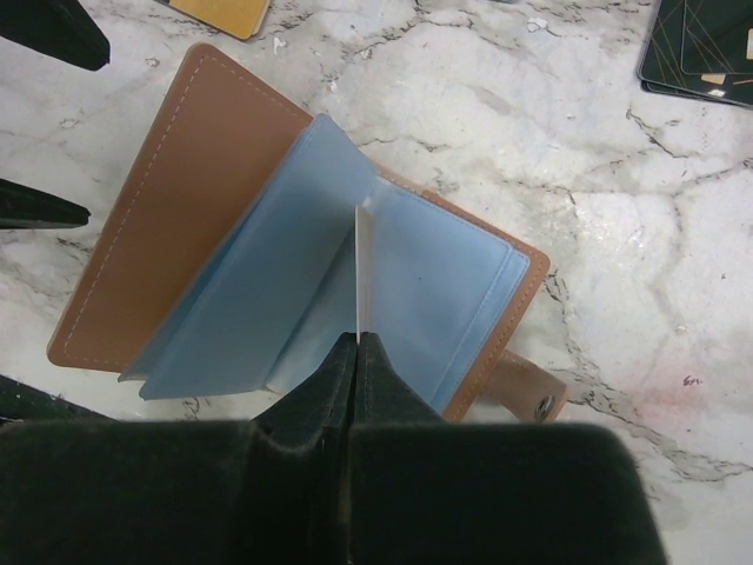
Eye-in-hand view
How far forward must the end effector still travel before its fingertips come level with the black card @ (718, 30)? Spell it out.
Ten centimetres.

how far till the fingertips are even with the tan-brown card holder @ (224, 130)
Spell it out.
Four centimetres.

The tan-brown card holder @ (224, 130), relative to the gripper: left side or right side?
Left.

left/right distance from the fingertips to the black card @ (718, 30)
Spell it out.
Thirteen centimetres to the right.

